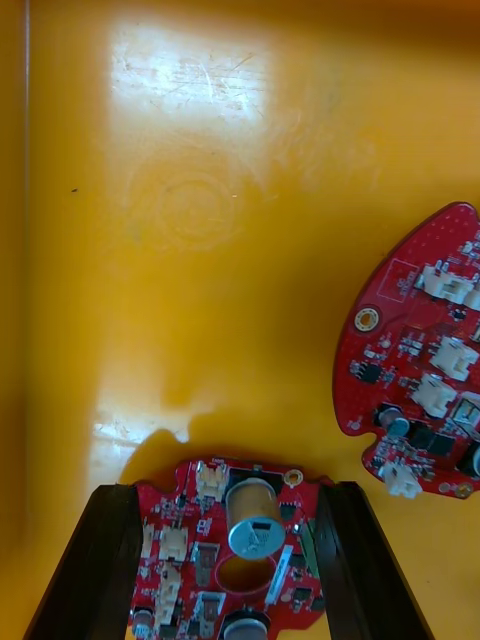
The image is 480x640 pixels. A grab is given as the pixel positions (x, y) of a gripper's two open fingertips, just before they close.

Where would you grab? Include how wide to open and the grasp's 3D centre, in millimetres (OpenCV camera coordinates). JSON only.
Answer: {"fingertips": [[202, 532], [288, 462]], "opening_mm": 38, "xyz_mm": [4, 56, 115]}

